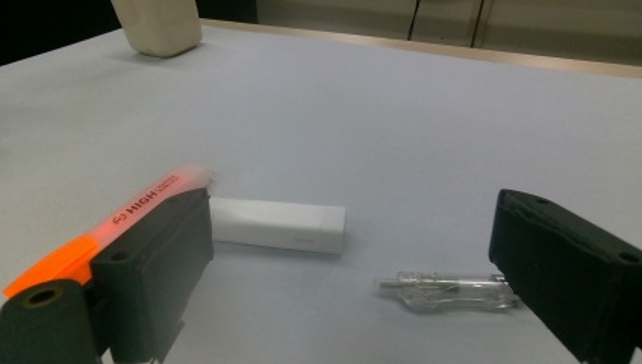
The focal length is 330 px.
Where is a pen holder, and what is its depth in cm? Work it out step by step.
Position in the image: (159, 21)
Edge pixels: (123, 28), (200, 28)
Size in the image = 200 − 123 = 77 px
Physical size ≈ 9.7 cm
Depth = focal length × physical size / size in the image = 330 × 9.7 / 77 = 41.6 cm
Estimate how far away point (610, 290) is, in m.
0.059
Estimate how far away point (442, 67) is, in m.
0.365
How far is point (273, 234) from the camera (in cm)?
17.2
